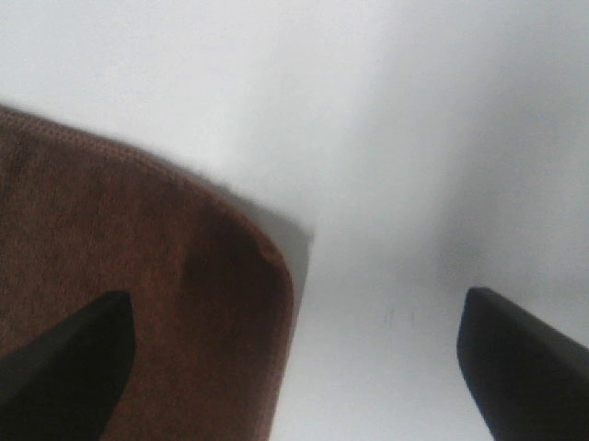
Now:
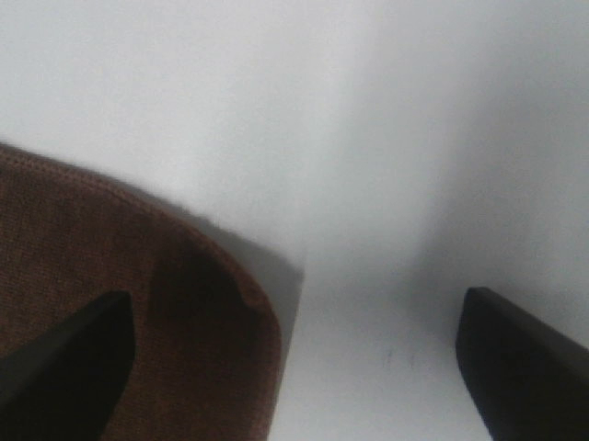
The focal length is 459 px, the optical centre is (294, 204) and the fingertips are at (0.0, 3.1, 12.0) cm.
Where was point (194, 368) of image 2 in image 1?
[214, 324]
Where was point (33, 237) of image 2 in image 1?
[66, 203]
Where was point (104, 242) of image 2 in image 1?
[132, 207]
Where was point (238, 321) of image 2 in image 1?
[255, 277]
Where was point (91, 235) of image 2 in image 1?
[120, 201]
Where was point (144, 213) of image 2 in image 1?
[170, 180]
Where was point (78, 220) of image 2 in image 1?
[109, 187]
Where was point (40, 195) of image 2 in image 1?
[72, 164]
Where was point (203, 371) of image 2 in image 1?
[222, 327]
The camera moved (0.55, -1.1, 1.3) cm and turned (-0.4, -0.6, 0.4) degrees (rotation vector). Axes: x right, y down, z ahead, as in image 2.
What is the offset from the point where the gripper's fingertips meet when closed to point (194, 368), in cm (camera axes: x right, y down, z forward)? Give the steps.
Match in image 1: (214, 324)
Lens distortion: small
Without the rotation = (214, 324) rotated by (0.4, 0.6, -0.4) degrees = (220, 321)
Parallax in y = 321 - 368 = -47 px
Pixels from centre = 321 - 204 = 117 px
Depth = (focal length · move down - pixels from centre · move ahead) / parallax = (459 · (-1.1) - 117 · 1.3) / (-47) = (-504.9 - 152.1) / (-47) = -657 / (-47) = 14.0 cm
Right of the camera = (x - centre x) · depth / focal length = (194 - 294) · 14.0 / 459 = -3.1 cm
Down from the camera = (y - centre y) · depth / focal length = (368 - 204) · 14.0 / 459 = 5.0 cm
From the fingertips = (right, down, depth) - fingertips = (-3.1, 5.0, 14.0) - (0.0, 3.1, 12.0) = (-3.1, 1.9, 2.0) cm
Between the fingers? no
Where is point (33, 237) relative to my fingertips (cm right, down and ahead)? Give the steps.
Match in image 1: (66, 203)
Lens distortion: small
Without the rotation = (66, 203) rotated by (0.4, 0.6, -0.4) degrees = (72, 201)
Parallax in x = 72 - 33 = 39 px
Pixels from centre = 72 - 294 = -222 px
Depth = (focal length · move right - pixels from centre · move ahead) / parallax = (459 · 0.55 - (-222) · 1.3) / 39 = (252.45 - (-288.6)) / 39 = 541.05 / 39 = 13.9 cm
Right of the camera = (x - centre x) · depth / focal length = (33 - 294) · 13.9 / 459 = -7.9 cm
Down from the camera = (y - centre y) · depth / focal length = (237 - 204) · 13.9 / 459 = 1.0 cm
From the fingertips = (right, down, depth) - fingertips = (-7.9, 1.0, 13.9) - (0.0, 3.1, 12.0) = (-7.9, -2.1, 1.9) cm
Between the fingers? no
